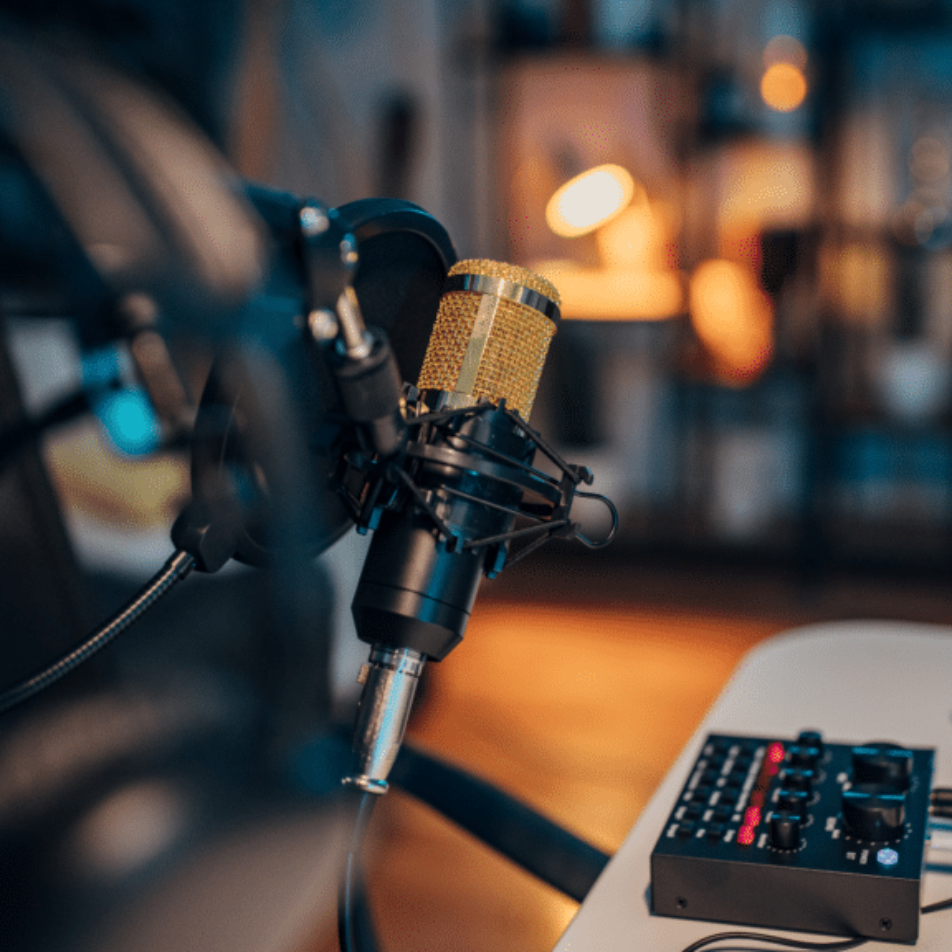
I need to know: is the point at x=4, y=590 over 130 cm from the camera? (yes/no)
no
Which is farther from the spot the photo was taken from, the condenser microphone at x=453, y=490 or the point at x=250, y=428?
condenser microphone at x=453, y=490
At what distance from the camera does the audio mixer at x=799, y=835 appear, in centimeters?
59.6
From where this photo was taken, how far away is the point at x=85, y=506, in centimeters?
89.2
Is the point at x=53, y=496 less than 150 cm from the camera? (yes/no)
yes
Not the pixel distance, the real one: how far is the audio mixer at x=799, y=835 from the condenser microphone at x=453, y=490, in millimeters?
193
